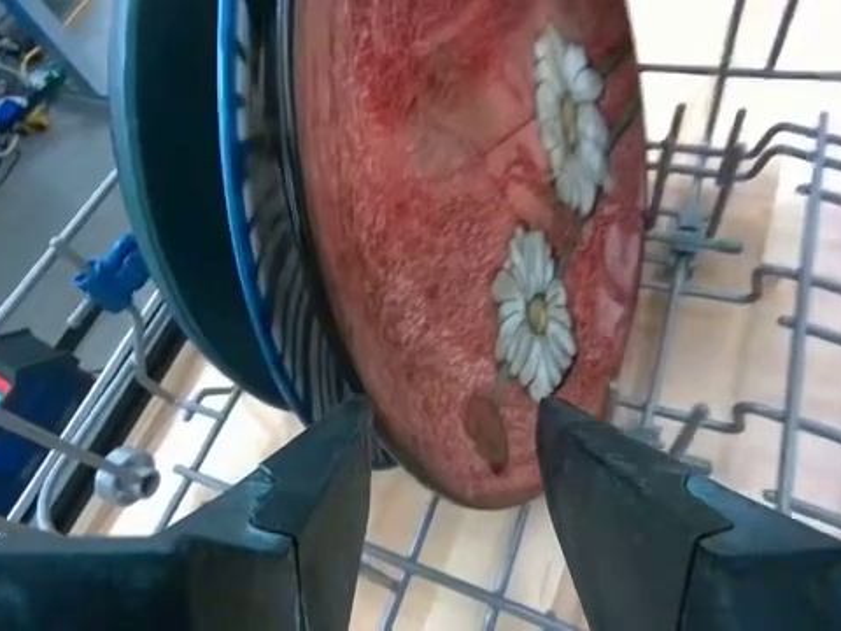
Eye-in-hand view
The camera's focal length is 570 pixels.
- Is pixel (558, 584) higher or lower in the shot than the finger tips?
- lower
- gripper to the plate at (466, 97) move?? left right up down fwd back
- right: 0.7 cm, up: 6.0 cm, forward: 7.8 cm
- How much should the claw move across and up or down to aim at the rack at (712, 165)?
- right: 14.5 cm, up: 3.2 cm
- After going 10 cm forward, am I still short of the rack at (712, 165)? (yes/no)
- yes
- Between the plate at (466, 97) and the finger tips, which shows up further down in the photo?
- the finger tips
